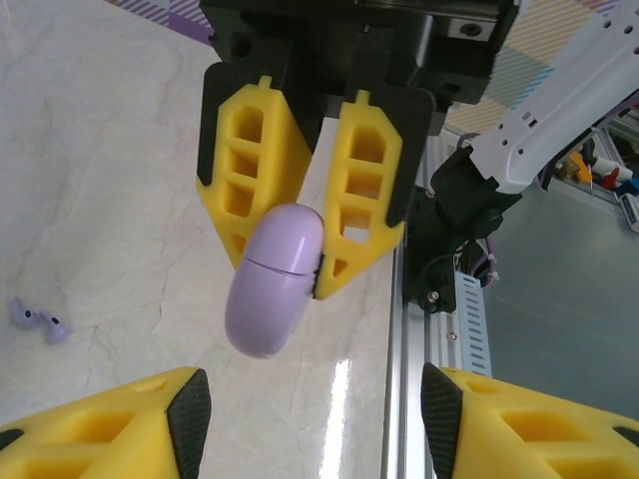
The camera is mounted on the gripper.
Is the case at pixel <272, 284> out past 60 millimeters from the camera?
Yes.
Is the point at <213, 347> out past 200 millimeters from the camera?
Yes.
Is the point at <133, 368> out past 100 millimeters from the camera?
Yes.
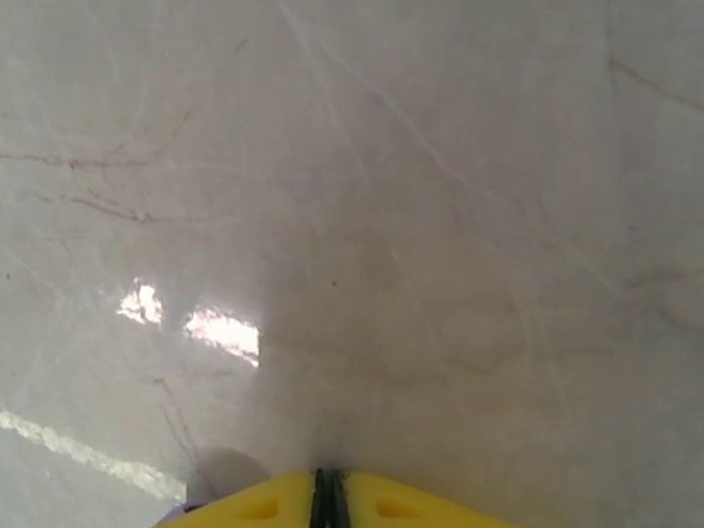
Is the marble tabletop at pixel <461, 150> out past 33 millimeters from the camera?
Yes.
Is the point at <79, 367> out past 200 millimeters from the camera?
No.
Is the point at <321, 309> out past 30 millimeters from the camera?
Yes.
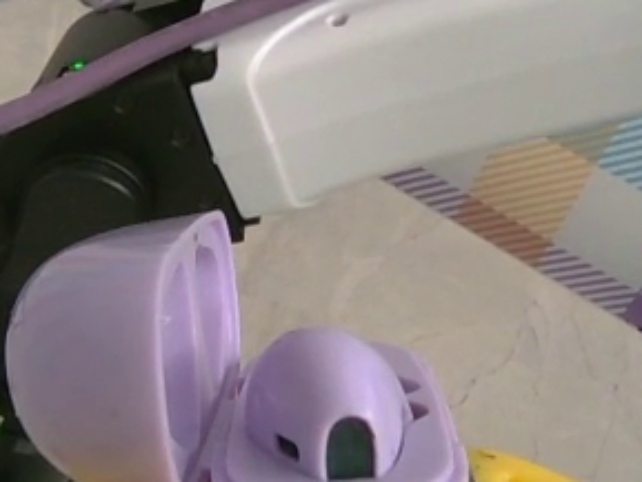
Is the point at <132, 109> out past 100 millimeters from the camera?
Yes.
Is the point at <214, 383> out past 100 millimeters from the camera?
No.
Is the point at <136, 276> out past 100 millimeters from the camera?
No.
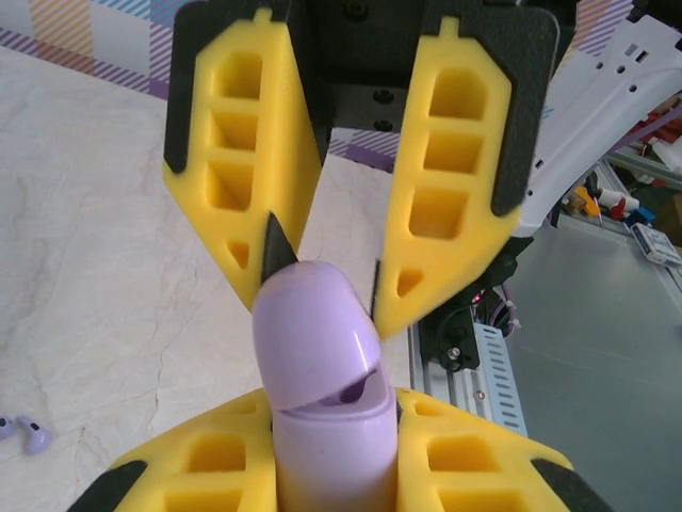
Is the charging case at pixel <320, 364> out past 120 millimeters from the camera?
No.
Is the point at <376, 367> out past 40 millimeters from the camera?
Yes.
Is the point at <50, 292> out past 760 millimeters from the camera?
No.
